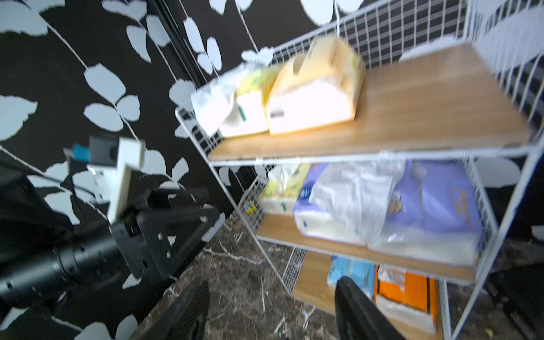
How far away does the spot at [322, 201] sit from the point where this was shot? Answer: Around 227 mm
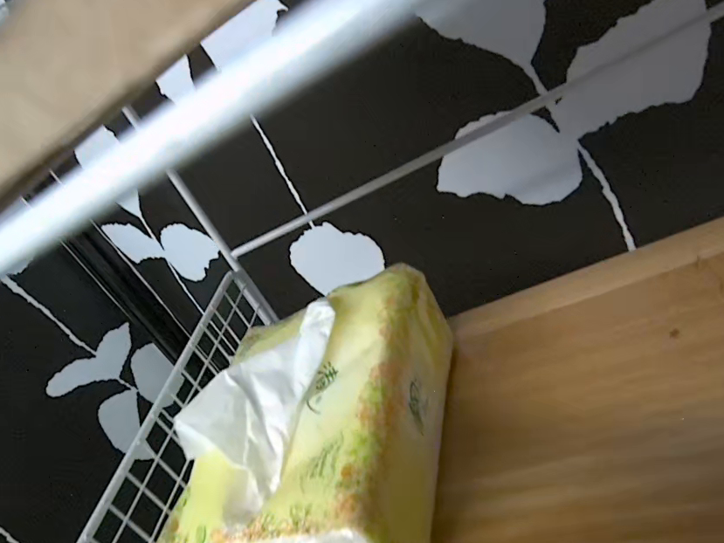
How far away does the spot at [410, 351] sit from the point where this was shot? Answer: Around 210 mm
